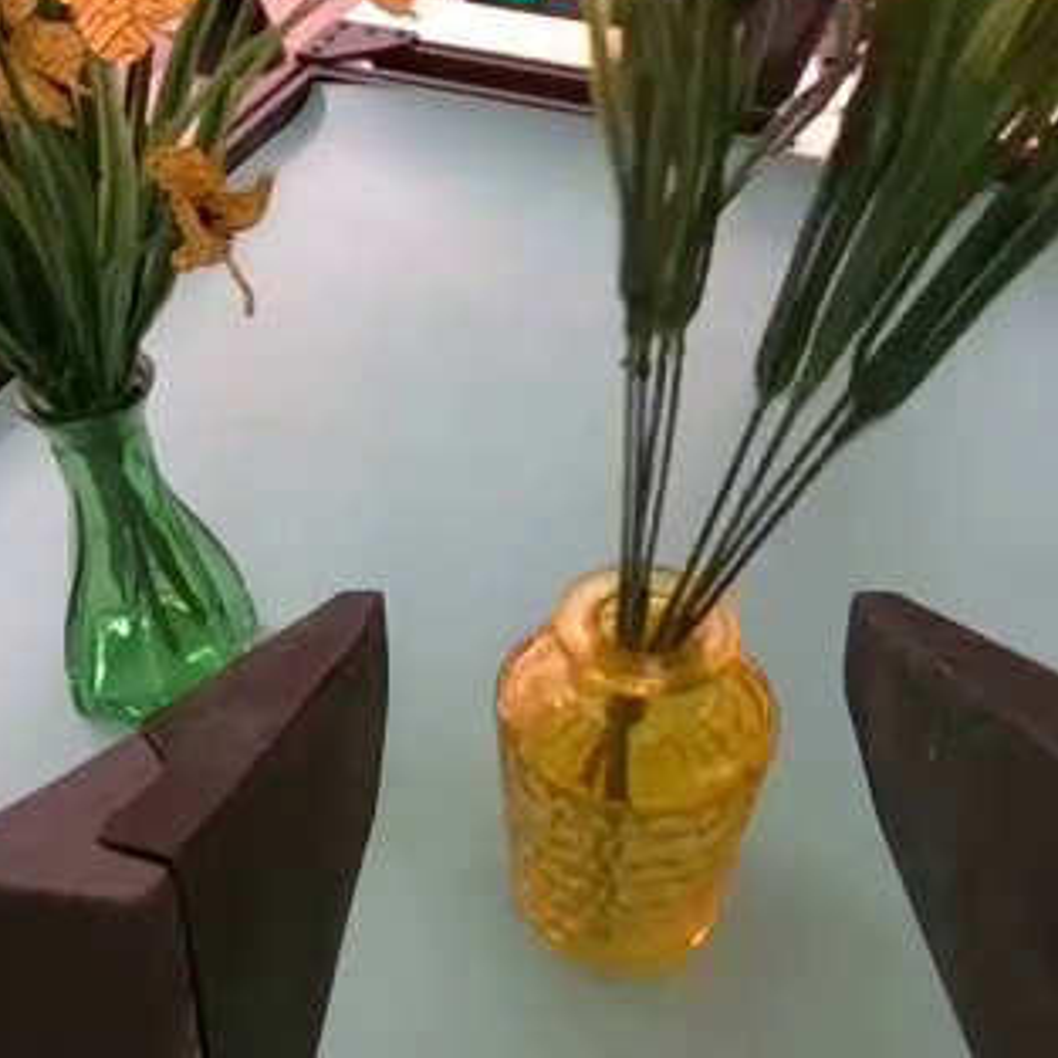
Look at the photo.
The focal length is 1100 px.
Between the green vase at (160, 606) and the yellow vase at (640, 735), the one lying at greater depth is the green vase.
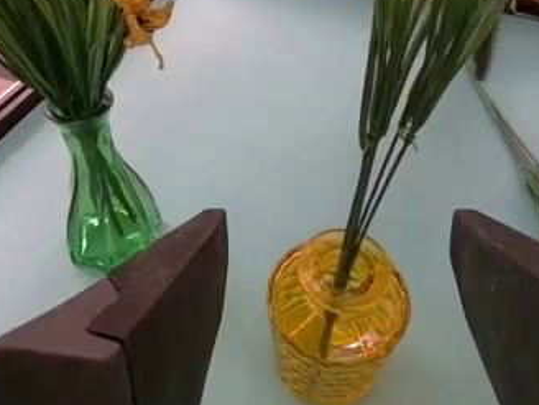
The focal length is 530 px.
Between the yellow vase at (329, 367) and the green vase at (114, 211), the one lying at greater depth is the green vase.
